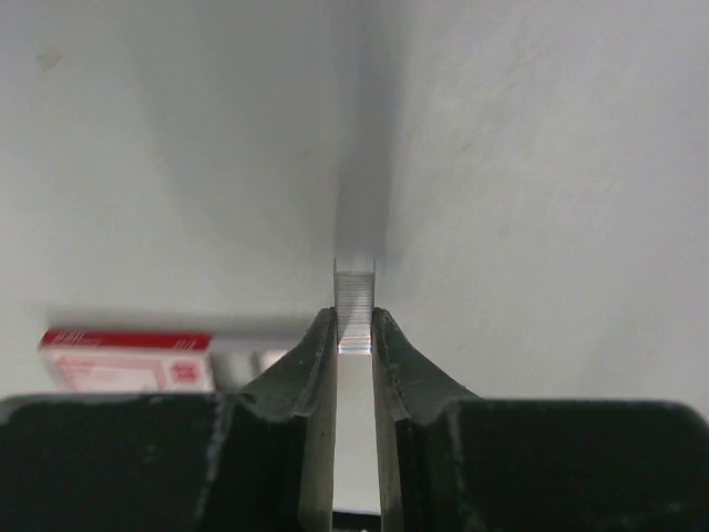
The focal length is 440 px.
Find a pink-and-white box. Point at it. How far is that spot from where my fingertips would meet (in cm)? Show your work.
Where the fingertips would meet: pixel (356, 318), depth ≈ 14.9 cm
Pink-and-white box: pixel (90, 360), depth ≈ 17.5 cm
Ahead = object depth - fingertip depth = 17.5 - 14.9 = 2.6 cm
Right of the fingertips ≈ -10.9 cm
Down from the fingertips ≈ 2.0 cm
Straight-line distance = √(ahead² + right² + down²) = √(2.6² + (-10.9)² + 2.0²) = 11.4 cm
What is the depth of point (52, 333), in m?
0.175
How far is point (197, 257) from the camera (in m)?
0.153
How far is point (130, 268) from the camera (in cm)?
15.7
